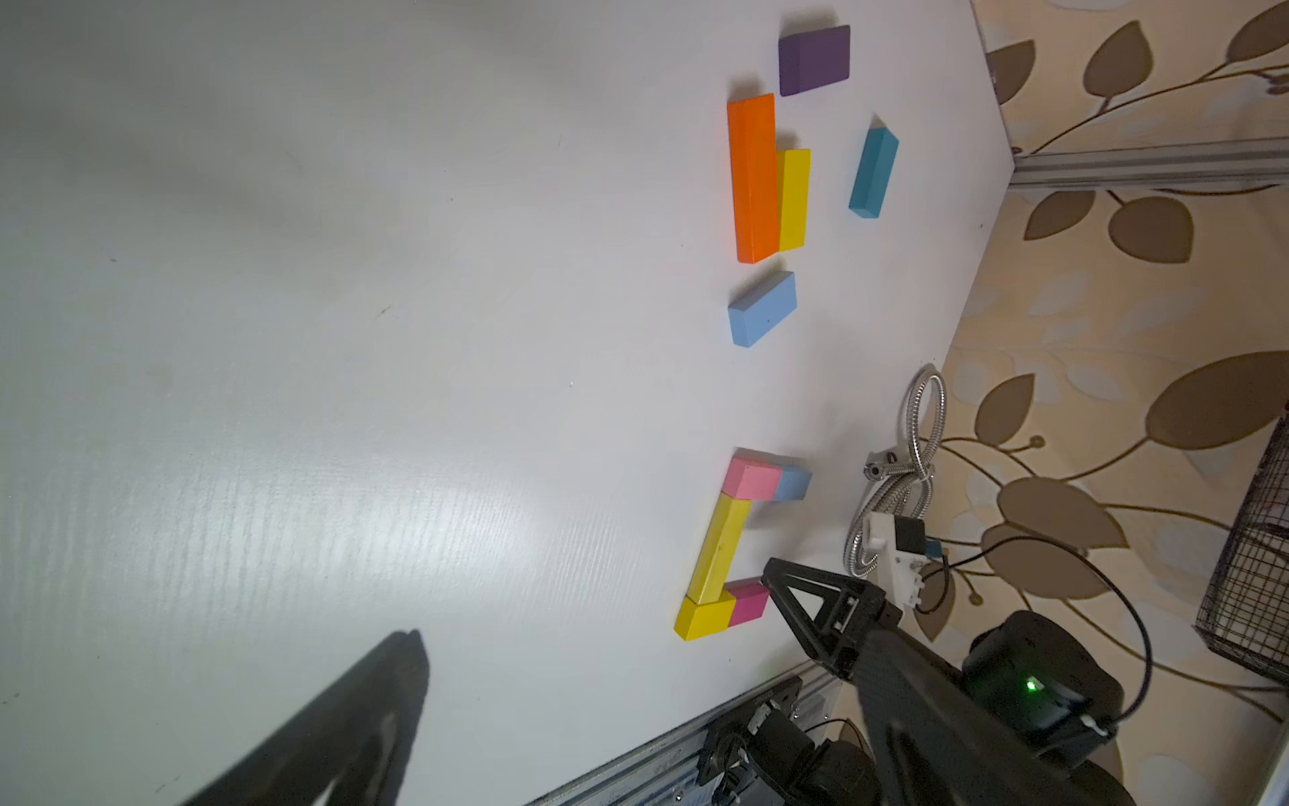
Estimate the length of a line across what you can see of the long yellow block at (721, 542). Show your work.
Actual size ~ 8.7 cm
Edge pixels: (701, 604), (735, 500)
Size in pixels = sqrt((735 - 701)**2 + (604 - 500)**2) = 109 px
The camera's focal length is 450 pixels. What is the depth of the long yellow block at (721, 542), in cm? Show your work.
Distance = focal length * actual size / size in pixels = 450 * 8.7 / 109 = 35.9 cm
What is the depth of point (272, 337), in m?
0.162
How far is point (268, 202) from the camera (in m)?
0.151
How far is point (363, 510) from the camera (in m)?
0.197
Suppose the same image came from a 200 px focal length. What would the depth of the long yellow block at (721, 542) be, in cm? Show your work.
Distance = focal length * actual size / size in pixels = 200 * 8.7 / 109 = 16.0 cm
